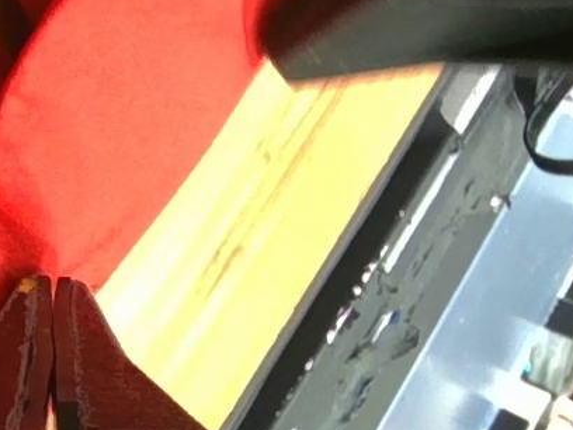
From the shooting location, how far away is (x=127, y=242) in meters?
0.161

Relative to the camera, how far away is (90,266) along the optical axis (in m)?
0.155

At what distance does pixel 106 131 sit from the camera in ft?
0.461

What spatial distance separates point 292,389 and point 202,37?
174mm

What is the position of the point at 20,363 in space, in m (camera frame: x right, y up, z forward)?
(-0.030, -0.017, 0.101)

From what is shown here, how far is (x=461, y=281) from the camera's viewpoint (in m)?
0.434

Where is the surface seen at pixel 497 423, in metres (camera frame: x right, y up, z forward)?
(0.165, -0.170, 0.816)

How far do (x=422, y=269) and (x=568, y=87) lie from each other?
0.306 ft

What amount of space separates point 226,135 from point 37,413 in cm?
10.5

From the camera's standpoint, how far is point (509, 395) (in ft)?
2.749

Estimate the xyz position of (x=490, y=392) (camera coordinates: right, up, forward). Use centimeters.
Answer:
(14.2, -13.0, 72.9)

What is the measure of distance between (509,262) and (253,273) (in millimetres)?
323

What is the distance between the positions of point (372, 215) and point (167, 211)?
15.4cm

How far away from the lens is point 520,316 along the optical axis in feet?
2.305

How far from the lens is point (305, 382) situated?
0.311 m

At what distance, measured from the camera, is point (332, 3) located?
15.9 centimetres

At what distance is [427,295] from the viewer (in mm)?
395
